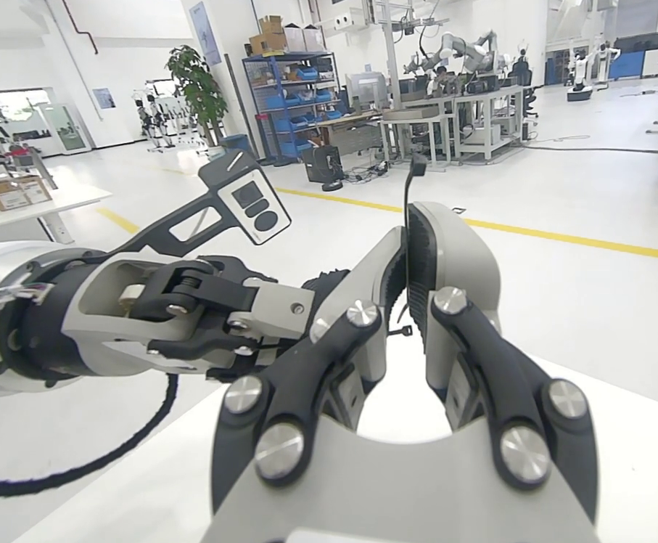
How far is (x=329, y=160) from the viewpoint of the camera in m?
3.862

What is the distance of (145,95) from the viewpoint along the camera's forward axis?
6.622 metres

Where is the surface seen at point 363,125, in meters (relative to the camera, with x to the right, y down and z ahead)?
(0.481, -2.041, 4.295)

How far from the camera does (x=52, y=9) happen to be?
19.340ft

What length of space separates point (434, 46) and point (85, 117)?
634.9 cm

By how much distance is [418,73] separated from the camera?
3.812 metres

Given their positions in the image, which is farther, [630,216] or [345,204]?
[345,204]

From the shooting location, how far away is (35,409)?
1800mm

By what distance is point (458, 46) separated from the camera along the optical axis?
9.440 feet

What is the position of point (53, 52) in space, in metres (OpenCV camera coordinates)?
(-4.487, -3.741, 6.171)

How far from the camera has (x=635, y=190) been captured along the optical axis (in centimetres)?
204.3

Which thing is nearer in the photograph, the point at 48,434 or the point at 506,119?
the point at 48,434

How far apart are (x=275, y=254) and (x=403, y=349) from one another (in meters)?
2.137

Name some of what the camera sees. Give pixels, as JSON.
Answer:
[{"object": "zip tie", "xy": [418, 169]}]

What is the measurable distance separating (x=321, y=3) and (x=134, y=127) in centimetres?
445.9

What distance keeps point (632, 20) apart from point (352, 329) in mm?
7574

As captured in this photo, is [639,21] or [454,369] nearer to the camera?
[454,369]

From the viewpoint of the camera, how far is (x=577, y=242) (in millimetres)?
1731
